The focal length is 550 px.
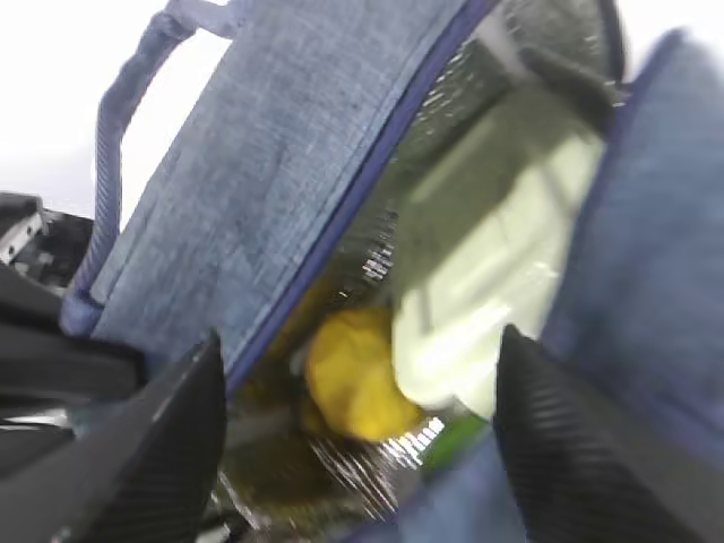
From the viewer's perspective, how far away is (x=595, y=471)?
0.075 m

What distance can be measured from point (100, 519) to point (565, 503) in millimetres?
65

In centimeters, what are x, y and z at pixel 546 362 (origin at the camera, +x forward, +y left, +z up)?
(10.1, -3.3, -2.0)

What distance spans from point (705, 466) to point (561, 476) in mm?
21

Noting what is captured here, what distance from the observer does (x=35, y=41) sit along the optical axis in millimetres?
558

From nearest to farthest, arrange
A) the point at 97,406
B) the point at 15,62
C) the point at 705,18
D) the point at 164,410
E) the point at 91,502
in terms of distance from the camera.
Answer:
the point at 91,502, the point at 164,410, the point at 97,406, the point at 705,18, the point at 15,62

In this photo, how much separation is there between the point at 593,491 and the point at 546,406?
18 mm

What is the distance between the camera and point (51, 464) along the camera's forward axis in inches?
2.89

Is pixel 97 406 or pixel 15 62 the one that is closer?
pixel 97 406

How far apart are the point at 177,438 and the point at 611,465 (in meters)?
0.066

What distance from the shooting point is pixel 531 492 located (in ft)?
0.328

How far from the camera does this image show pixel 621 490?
68 mm

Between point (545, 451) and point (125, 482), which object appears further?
point (545, 451)

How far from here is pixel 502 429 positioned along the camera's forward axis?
0.114 meters

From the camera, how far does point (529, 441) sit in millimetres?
100

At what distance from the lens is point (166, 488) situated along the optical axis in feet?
0.288

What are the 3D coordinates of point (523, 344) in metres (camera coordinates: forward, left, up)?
(0.109, -0.031, -0.018)
